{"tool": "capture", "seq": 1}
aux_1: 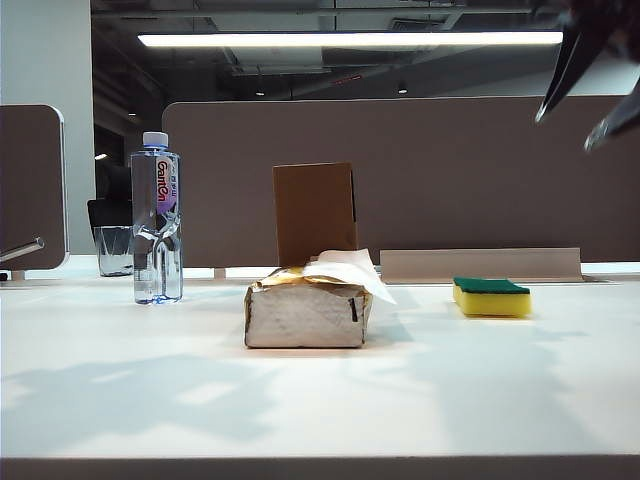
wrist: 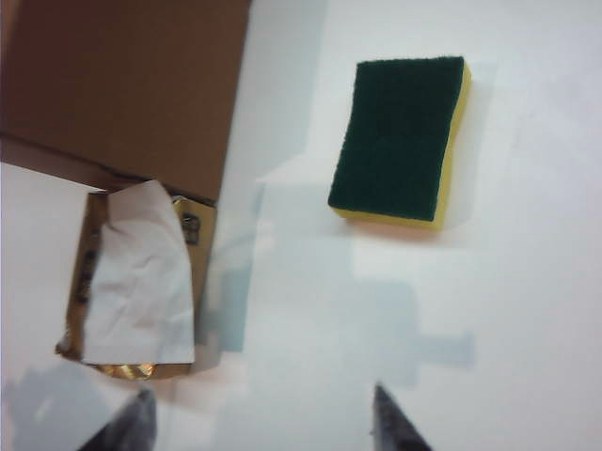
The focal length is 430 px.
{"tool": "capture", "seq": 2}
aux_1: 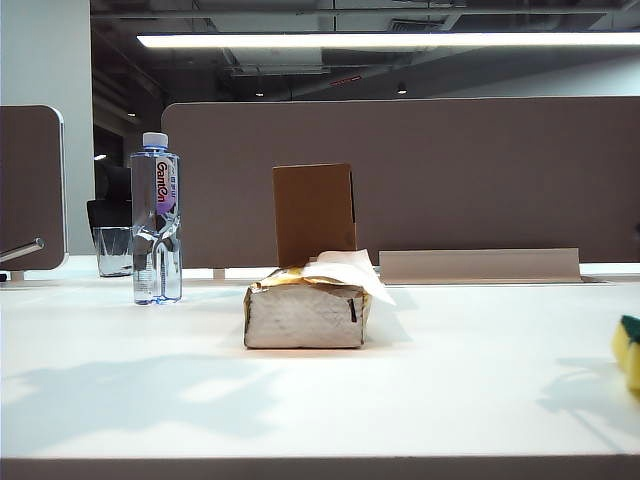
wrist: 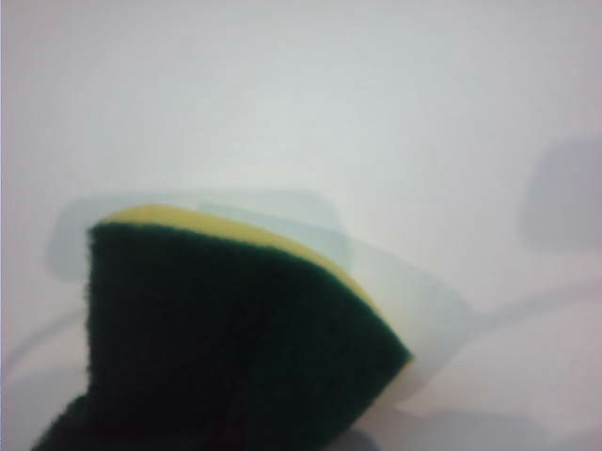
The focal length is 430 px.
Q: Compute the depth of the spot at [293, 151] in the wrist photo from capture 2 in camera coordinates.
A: roughly 11.6 cm
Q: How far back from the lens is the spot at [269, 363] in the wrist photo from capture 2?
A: roughly 8.2 cm
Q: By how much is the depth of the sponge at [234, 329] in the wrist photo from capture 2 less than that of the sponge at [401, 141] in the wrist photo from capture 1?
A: 18.4 cm
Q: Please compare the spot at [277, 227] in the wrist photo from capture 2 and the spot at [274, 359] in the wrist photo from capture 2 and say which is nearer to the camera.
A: the spot at [274, 359] in the wrist photo from capture 2
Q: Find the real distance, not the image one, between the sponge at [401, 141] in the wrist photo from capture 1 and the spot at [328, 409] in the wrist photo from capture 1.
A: roughly 18.0 cm
